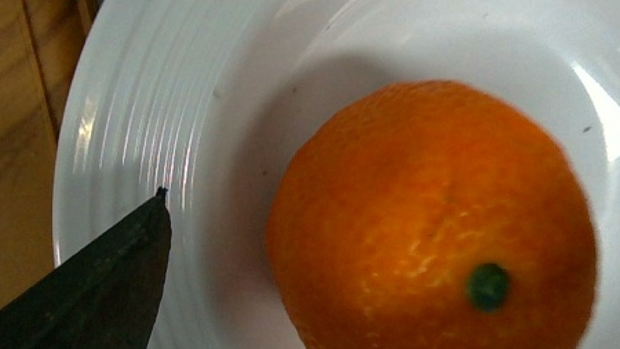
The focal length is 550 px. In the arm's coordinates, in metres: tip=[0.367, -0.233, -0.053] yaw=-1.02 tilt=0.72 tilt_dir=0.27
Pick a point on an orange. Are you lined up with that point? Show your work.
Orange: pixel (433, 248)
Spot straight below the gripper: (399, 220)
Error right in the image ≈ 0.002 m
Error up in the image ≈ -0.005 m
Image right, in the arm's axes = (cos(yaw), sin(yaw)) = (cos(-1.02), sin(-1.02)) = (0.523, -0.852)
Image up, in the arm's axes = (-sin(yaw), cos(yaw)) = (0.852, 0.523)
Move = error right × image right + error up × image up = 0.002 × (0.523, -0.852) + (-0.005) × (0.852, 0.523) = (-0.003, -0.004) m
Target = tip + move = (0.367, -0.233) + (-0.003, -0.004) = (0.364, -0.237) m
Distance to move = √((-0.003)² + (-0.004)²) = 0.005 m
Lined up (within 0.02 m)? 0.005 < 0.02, so yes
